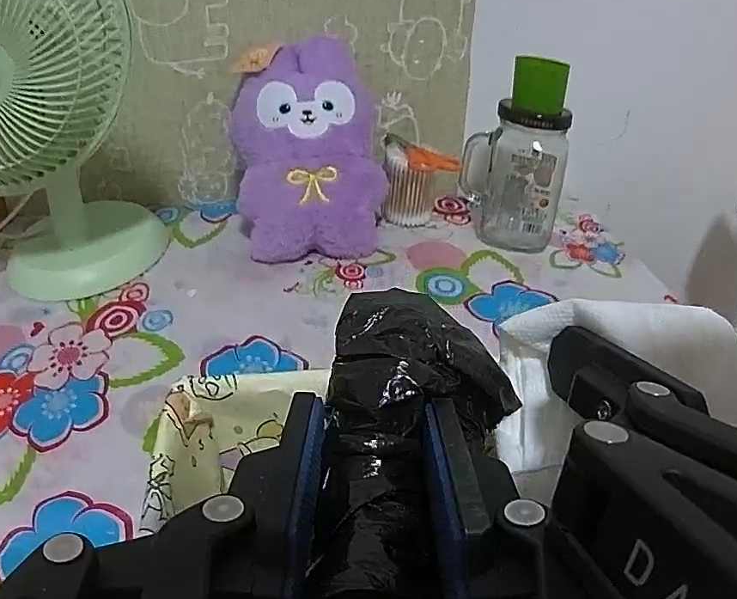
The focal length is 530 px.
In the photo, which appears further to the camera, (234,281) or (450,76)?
(450,76)

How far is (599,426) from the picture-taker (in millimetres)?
78

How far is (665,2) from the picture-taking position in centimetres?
50.7

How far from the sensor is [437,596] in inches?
3.28

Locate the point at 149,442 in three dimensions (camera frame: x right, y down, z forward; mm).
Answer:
(-132, 88, 295)

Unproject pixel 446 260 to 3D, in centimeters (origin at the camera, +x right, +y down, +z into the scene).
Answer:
(7.2, -3.5, 48.4)

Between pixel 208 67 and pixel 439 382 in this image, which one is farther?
pixel 208 67

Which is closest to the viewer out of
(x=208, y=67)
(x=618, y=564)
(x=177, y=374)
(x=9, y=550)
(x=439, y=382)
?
(x=618, y=564)

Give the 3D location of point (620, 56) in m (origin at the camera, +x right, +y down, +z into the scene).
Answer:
(0.309, -0.293, 0.544)

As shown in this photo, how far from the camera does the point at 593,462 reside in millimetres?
70

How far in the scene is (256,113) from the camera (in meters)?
0.450

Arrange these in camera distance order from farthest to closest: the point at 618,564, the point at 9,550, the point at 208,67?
the point at 208,67 → the point at 9,550 → the point at 618,564

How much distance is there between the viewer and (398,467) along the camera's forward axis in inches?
4.22

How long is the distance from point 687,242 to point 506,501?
2.649 ft

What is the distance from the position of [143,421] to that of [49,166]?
7.97 inches

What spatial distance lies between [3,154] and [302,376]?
0.921 ft

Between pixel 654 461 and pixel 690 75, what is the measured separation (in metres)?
0.709

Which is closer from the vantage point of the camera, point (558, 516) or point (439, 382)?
point (558, 516)

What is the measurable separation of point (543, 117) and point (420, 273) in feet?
0.590

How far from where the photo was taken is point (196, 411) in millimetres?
205

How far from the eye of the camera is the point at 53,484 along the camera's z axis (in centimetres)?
25.8

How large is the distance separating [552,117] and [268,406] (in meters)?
0.366

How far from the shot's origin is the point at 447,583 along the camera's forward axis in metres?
0.073
